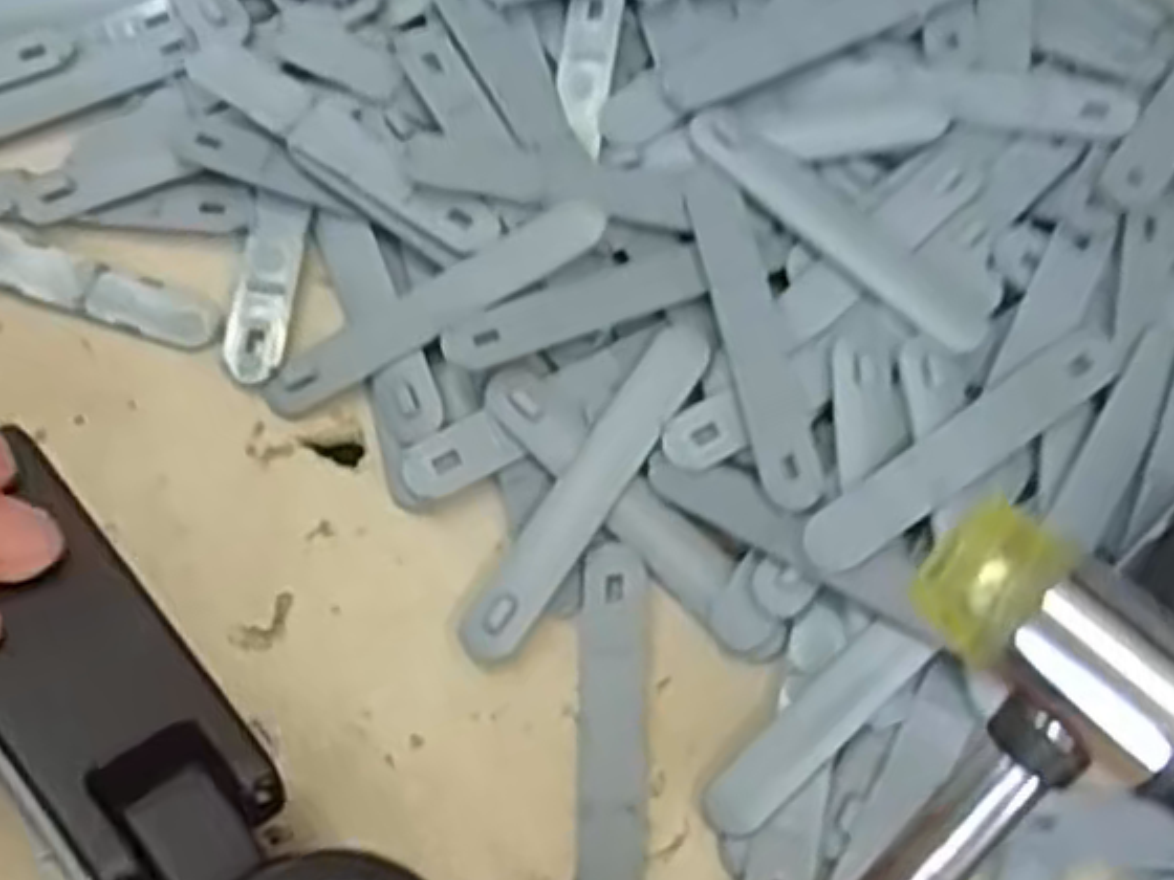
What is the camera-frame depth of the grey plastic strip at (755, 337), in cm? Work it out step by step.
Edge pixels: (706, 165), (805, 509)
Real size across the line of sight ~ 9.0 cm
Size in pixels = sqrt((805 - 706)**2 + (509 - 165)**2) = 358 px
Focal length ~ 1350 px
Depth = focal length * real size / size in pixels = 1350 * 9.0 / 358 = 33.9 cm
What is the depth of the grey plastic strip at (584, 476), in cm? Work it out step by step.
Edge pixels: (701, 318), (472, 660)
Real size across the line of sight ~ 10.0 cm
Size in pixels = sqrt((701 - 472)**2 + (660 - 318)**2) = 412 px
Depth = focal length * real size / size in pixels = 1350 * 10.0 / 412 = 32.8 cm
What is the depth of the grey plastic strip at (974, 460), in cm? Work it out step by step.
Edge pixels: (813, 562), (1112, 340)
Real size across the line of sight ~ 9.0 cm
Size in pixels = sqrt((1112 - 813)**2 + (562 - 340)**2) = 372 px
Depth = focal length * real size / size in pixels = 1350 * 9.0 / 372 = 32.7 cm
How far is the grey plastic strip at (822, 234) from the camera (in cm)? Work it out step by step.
Edge pixels: (697, 118), (982, 344)
Real size across the line of sight ~ 9.5 cm
Size in pixels = sqrt((982 - 697)**2 + (344 - 118)**2) = 364 px
Depth = focal length * real size / size in pixels = 1350 * 9.5 / 364 = 35.2 cm
